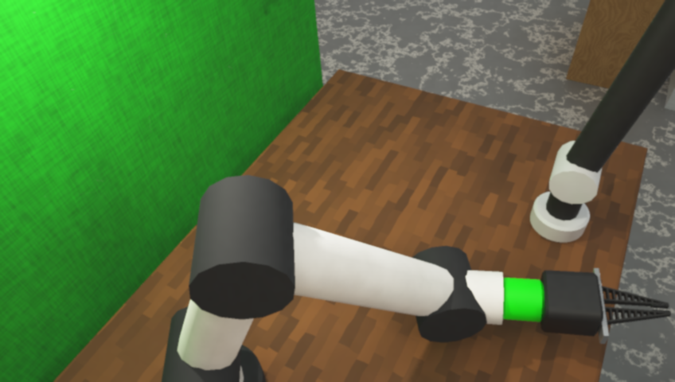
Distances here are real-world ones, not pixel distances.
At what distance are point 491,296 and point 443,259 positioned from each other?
7.2cm

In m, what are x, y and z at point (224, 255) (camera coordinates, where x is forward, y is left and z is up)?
(0.379, 0.085, -0.048)

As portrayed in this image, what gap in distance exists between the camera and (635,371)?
4.577 ft

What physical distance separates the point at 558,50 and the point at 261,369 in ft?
7.744

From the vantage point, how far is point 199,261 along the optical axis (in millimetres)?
389

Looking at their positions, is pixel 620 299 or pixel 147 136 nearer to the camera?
pixel 620 299

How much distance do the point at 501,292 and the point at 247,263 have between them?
1.159ft

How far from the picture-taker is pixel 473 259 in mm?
763

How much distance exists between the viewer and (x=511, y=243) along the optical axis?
30.69 inches

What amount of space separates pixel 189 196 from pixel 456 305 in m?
0.514

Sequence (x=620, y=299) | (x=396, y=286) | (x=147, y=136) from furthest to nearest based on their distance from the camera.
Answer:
1. (x=147, y=136)
2. (x=620, y=299)
3. (x=396, y=286)

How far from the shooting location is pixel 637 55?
560mm

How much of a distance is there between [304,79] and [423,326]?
674mm

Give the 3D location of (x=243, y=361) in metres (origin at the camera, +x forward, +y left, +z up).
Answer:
(0.640, 0.119, -0.215)

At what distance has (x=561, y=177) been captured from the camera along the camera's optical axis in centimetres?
69.4

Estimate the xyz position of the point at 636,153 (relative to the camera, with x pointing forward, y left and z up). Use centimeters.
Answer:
(89.2, -52.5, 6.5)

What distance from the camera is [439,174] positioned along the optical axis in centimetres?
88.9

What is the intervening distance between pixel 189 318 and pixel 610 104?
53.4 cm

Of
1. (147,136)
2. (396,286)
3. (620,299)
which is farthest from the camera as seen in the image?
(147,136)

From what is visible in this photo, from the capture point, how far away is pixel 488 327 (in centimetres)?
68.7

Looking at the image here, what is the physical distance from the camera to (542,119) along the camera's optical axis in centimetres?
213.3

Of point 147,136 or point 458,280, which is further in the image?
point 147,136

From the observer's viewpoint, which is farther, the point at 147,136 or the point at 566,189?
the point at 147,136
